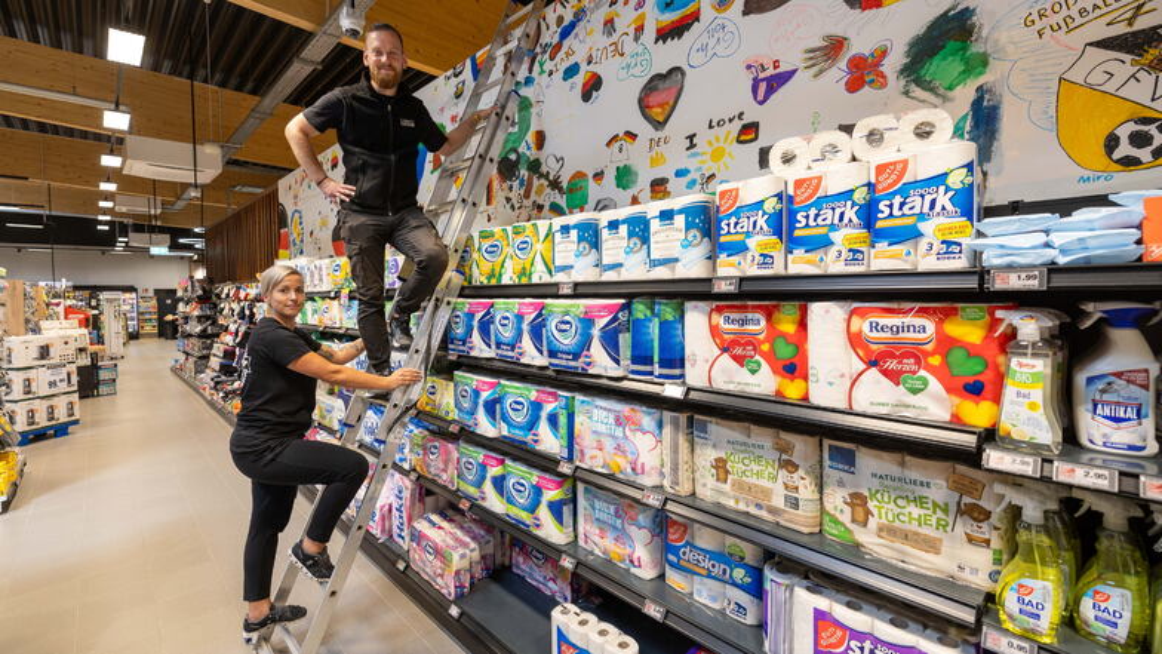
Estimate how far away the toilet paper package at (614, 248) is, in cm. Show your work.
Edges: (612, 209), (612, 280)
Real size ~ 27.2 cm
Size in pixels = 280 - 209 = 71 px
Focal length ~ 520 px
Distance from the camera = focal length * real size / size in pixels = 520 * 27.2 / 71 = 199.2 cm
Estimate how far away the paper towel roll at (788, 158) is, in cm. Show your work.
Edges: (767, 156), (809, 156)
Real size ~ 12.7 cm
Size in pixels = 809 - 767 = 42 px
Distance from the camera = focal length * real size / size in pixels = 520 * 12.7 / 42 = 157.2 cm
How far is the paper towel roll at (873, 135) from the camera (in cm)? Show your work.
Edges: (851, 137), (899, 137)
Real size ~ 13.2 cm
Size in pixels = 899 - 851 = 48 px
Distance from the camera = focal length * real size / size in pixels = 520 * 13.2 / 48 = 143.0 cm
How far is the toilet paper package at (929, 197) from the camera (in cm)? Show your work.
Edges: (927, 145), (927, 270)
Real size ~ 29.6 cm
Size in pixels = 270 - 145 = 125 px
Distance from the camera = focal length * real size / size in pixels = 520 * 29.6 / 125 = 123.1 cm
